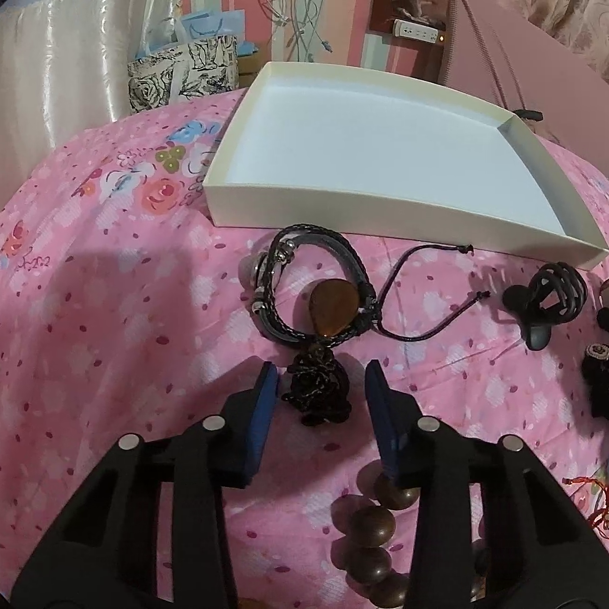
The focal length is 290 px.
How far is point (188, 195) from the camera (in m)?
0.172
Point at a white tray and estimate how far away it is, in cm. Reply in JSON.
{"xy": [344, 149], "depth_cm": 21.3}
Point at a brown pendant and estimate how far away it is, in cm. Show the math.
Position in the image: (334, 299)
Opposite edges: (309, 308), (358, 308)
Size in pixels = 358 - 309 = 49 px
Real size ~ 2.4 cm
Distance = focal length * real size / size in pixels = 290 * 2.4 / 49 = 14.2 cm
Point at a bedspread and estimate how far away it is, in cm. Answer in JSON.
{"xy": [107, 322], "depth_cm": 12.2}
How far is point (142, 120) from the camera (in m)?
0.227
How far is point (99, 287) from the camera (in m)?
0.129
